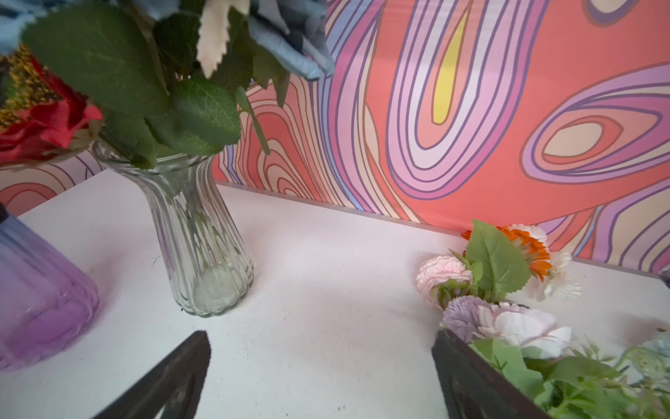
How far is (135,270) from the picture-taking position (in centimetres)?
35.6

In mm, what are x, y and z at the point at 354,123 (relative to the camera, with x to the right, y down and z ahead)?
(56, -147, 432)

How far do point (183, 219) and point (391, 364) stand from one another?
0.278m

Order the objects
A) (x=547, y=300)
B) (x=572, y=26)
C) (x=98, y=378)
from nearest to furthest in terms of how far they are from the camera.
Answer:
(x=98, y=378), (x=572, y=26), (x=547, y=300)

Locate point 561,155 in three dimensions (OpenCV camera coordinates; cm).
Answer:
(37.7, -7.9, 37.0)

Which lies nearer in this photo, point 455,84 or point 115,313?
point 115,313

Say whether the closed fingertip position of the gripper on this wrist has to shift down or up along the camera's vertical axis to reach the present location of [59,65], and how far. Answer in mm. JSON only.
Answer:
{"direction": "up", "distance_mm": 98}

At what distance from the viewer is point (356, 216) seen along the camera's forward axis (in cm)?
48.2

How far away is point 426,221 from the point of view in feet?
1.621

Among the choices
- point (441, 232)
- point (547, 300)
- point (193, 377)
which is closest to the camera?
point (193, 377)

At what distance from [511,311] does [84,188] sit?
0.749m

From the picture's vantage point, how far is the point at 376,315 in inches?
12.75

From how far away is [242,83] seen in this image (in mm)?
141

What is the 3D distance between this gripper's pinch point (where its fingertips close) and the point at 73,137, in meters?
0.136

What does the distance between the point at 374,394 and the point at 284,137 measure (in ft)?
1.375

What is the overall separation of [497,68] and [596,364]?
1.120 ft

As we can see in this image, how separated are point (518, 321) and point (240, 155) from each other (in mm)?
523

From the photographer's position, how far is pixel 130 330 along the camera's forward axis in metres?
0.291

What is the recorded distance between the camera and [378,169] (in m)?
0.466

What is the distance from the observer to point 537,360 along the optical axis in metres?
0.185

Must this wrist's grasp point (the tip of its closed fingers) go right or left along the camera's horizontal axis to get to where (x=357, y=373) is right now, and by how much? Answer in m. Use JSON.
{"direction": "right", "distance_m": 0.039}

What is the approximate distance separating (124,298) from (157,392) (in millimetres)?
350

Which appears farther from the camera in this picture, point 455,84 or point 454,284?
point 455,84

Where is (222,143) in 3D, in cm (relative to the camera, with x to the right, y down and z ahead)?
(-6.3, -3.8, 14.5)

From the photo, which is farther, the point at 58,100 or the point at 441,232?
the point at 441,232

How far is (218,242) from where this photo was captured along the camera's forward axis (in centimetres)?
26.4

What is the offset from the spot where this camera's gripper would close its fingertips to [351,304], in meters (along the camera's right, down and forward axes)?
(0.038, 0.077, 0.239)
